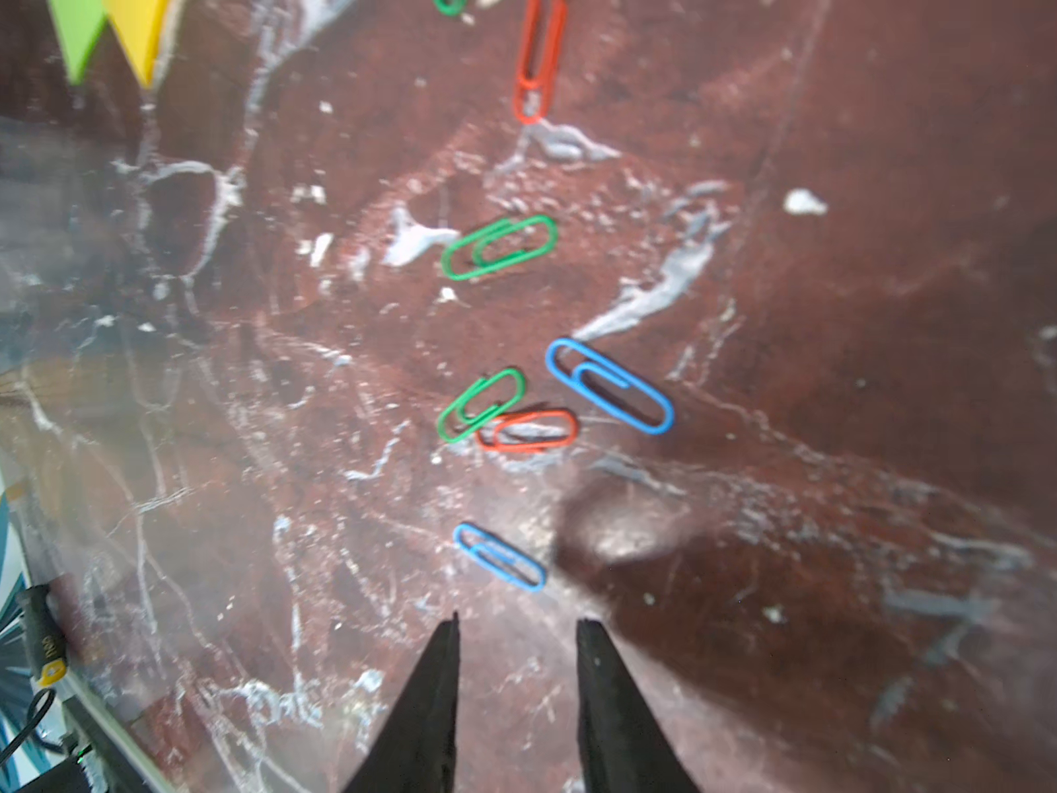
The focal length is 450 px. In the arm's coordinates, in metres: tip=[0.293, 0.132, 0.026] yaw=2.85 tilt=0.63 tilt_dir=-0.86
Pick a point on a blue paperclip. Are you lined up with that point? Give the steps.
Blue paperclip: pixel (499, 557)
Spot straight below the gripper: (554, 602)
Error right in the image ≈ -0.016 m
Error up in the image ≈ 0.007 m
Image right, in the arm's axes = (cos(yaw), sin(yaw)) = (cos(2.85), sin(2.85)) = (-0.958, 0.287)
Image up, in the arm's axes = (-sin(yaw), cos(yaw)) = (-0.287, -0.958)
Move = error right · image right + error up · image up = -0.016 · (-0.958, 0.287) + 0.007 · (-0.287, -0.958) = (0.013, -0.011) m
New position = tip + move = (0.293, 0.132) + (0.013, -0.011) = (0.306, 0.121) m
Length of the move = √(0.013² + (-0.011)²) = 0.017 m
Lined up (within 0.02 m)? 0.017 < 0.02, so yes
